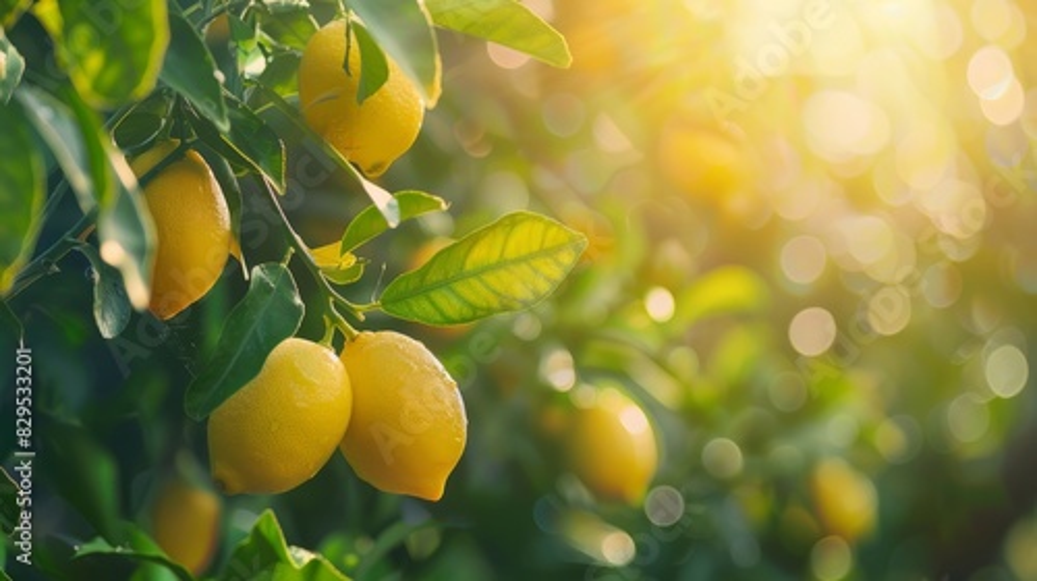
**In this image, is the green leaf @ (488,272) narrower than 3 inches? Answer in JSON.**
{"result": true}

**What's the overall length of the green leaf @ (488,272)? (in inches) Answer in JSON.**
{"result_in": 3.9}

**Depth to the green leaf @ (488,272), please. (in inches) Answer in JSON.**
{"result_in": 46.4}

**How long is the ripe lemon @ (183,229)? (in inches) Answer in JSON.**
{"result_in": 3.0}

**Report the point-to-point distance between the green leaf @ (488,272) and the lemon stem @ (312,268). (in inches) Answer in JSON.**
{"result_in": 3.5}

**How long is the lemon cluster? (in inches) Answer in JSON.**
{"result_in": 4.8}

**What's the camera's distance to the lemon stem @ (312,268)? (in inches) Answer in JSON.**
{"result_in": 47.3}

